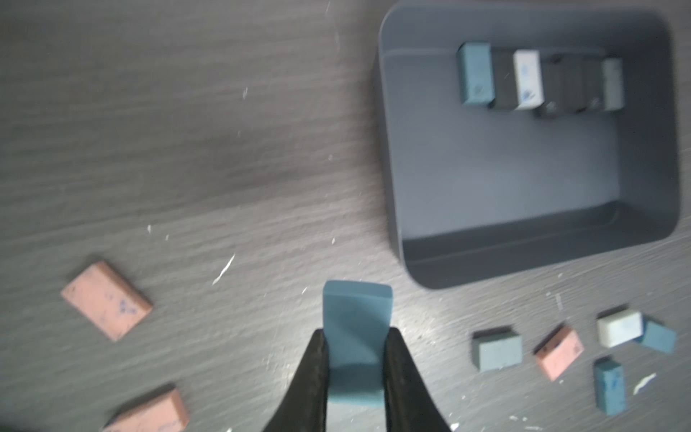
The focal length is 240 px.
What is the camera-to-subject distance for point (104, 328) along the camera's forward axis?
0.158 m

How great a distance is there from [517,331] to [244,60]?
0.328m

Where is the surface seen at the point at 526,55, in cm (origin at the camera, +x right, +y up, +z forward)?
(15.7, 12.8, 21.6)

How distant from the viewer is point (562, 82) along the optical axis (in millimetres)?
224

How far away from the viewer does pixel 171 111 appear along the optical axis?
0.560ft

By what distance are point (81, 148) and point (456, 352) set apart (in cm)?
32.4

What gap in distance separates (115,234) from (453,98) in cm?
27.9

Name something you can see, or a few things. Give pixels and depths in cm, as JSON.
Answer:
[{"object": "blue eraser", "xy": [357, 318], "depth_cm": 7.5}, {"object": "storage box", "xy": [524, 243], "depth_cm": 22.6}]

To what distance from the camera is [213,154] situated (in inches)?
6.98

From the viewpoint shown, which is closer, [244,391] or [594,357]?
[244,391]

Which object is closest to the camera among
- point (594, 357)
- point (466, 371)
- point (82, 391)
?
point (82, 391)

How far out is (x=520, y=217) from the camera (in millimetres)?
229

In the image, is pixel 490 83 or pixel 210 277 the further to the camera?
pixel 490 83

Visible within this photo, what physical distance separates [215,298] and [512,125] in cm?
28.9

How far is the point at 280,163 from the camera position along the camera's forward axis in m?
0.187

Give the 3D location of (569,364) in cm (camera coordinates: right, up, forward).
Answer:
(22.4, -15.1, 24.7)

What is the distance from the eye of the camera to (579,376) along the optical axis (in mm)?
249

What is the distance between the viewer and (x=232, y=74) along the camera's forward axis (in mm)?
179
